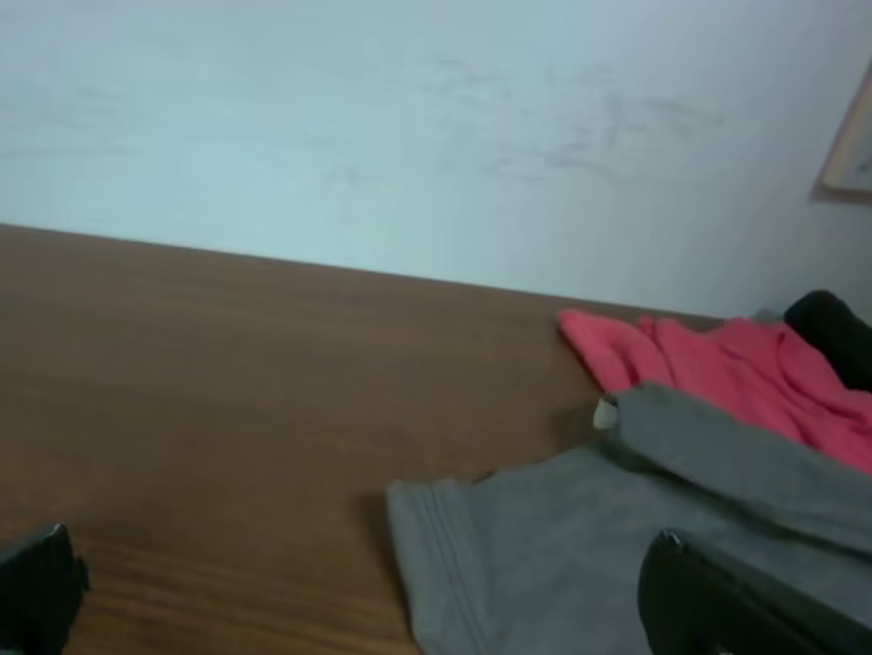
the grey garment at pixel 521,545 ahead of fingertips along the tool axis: 0.173 metres
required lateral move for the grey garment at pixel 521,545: right
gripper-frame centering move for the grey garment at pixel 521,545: right 0.084 metres, then down 0.162 metres
